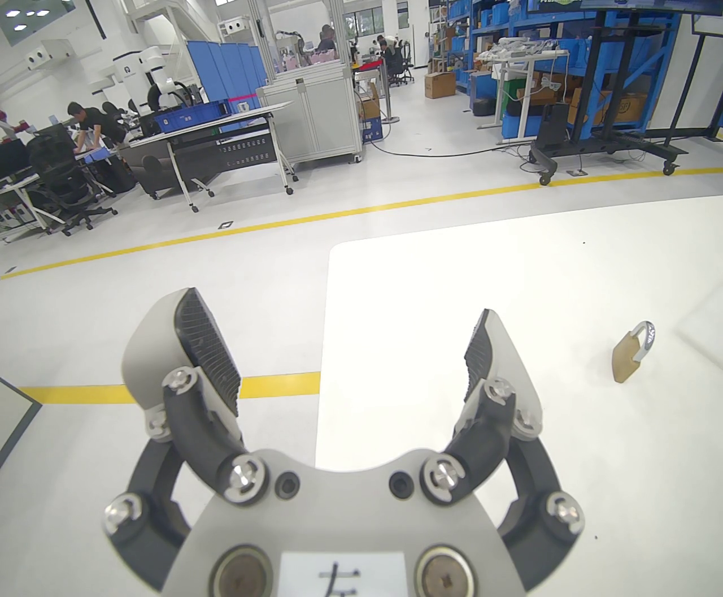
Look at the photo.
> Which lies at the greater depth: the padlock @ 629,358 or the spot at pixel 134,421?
The spot at pixel 134,421.
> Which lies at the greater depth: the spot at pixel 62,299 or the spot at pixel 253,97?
The spot at pixel 253,97.
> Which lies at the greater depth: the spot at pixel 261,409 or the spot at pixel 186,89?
The spot at pixel 186,89.
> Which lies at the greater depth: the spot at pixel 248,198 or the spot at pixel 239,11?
The spot at pixel 239,11.
